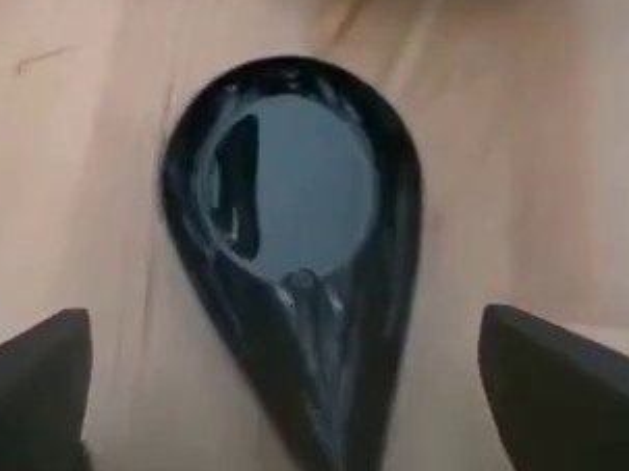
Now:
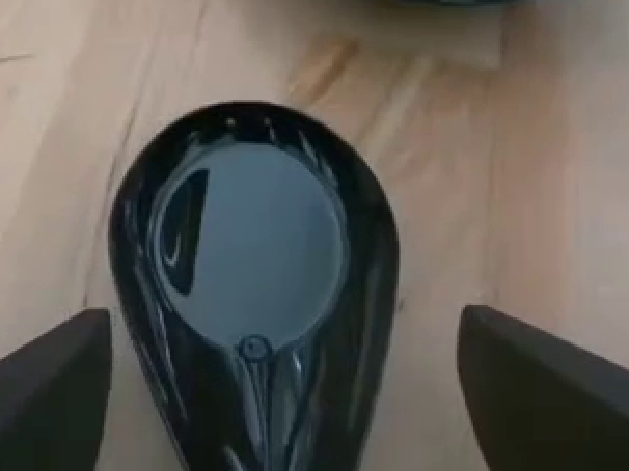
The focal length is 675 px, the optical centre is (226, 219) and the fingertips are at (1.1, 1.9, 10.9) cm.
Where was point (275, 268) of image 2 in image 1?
[312, 202]
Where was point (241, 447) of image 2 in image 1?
[299, 374]
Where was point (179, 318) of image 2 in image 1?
[229, 259]
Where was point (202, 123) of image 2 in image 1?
[230, 84]
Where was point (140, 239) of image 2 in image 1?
[185, 194]
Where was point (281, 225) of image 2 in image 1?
[314, 163]
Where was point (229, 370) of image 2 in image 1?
[278, 301]
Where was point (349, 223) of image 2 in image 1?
[376, 154]
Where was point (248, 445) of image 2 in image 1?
[304, 371]
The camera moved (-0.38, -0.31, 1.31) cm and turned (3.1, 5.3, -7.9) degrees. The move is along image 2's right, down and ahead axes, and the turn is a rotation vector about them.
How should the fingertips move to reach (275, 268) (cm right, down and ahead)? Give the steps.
Match in image 1: (312, 202)
Lens distortion: small
Corrected for the turn = (312, 202) rotated by (-3.1, -5.3, 7.9) degrees = (248, 246)
Disparity in x = 248 - 275 = -27 px
Pixels from centre = 248 - 226 = 22 px
Depth = (focal length × move right - pixels from centre × move ahead) / disparity = (675 × (-0.38) - 22 × 1.31) / (-27) = (-256.5 - 28.82) / (-27) = -285.32 / (-27) = 10.6 cm
Right of the camera = (x - centre x) × depth / focal length = (275 - 226) × 10.6 / 675 = 0.8 cm
Down from the camera = (y - centre y) × depth / focal length = (268 - 219) × 10.6 / 675 = 0.8 cm
Offset = (right, down, depth) - fingertips = (0.8, 0.8, 10.6) - (1.1, 1.9, 10.9) = (-0.3, -1.1, -0.3) cm
Would the fingertips close on that exact spot? maybe
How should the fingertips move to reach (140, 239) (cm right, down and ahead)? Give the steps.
Match in image 1: (185, 194)
Lens distortion: small
Corrected for the turn = (185, 194) rotated by (-3.1, -5.3, 7.9) degrees = (123, 221)
Disparity in y = 221 - 239 = -18 px
Pixels from centre = 221 - 219 = 2 px
Depth = (focal length × move down - pixels from centre × move ahead) / disparity = (675 × (-0.31) - 2 × 1.31) / (-18) = (-209.25 - 2.62) / (-18) = -211.87 / (-18) = 11.8 cm
Right of the camera = (x - centre x) × depth / focal length = (140 - 226) × 11.8 / 675 = -1.5 cm
Down from the camera = (y - centre y) × depth / focal length = (239 - 219) × 11.8 / 675 = 0.3 cm
Offset = (right, down, depth) - fingertips = (-1.5, 0.3, 11.8) - (1.1, 1.9, 10.9) = (-2.6, -1.6, 0.9) cm
Would the fingertips close on that exact spot? maybe
